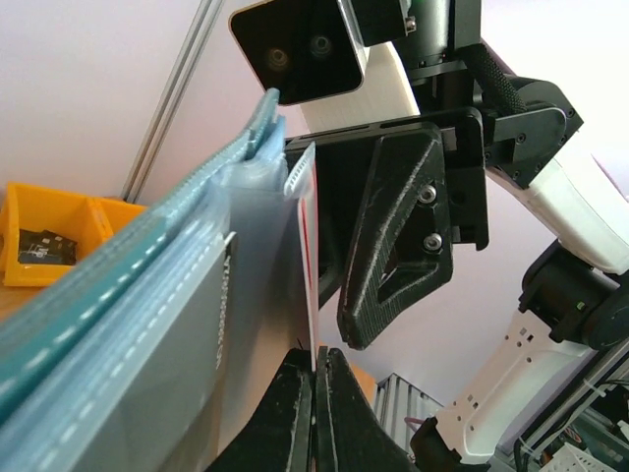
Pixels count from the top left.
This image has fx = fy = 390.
<question>Judging by depth only, is point (518, 319) nearer to the viewer than point (251, 236)?</question>
<answer>No.</answer>
<question>So how far away from us is point (58, 174) in this picture in m? Digits only.</question>
<answer>0.695</answer>
<question>please estimate depth for point (325, 204)
In m, please. Digits only.</question>
<answer>0.171</answer>
<question>Checking: how far is point (387, 355) from my camera right now in m? Digits only.</question>
<answer>0.826</answer>
<question>Estimate the distance from the camera to point (382, 15). In m, please. Digits only.</question>
<answer>0.138</answer>
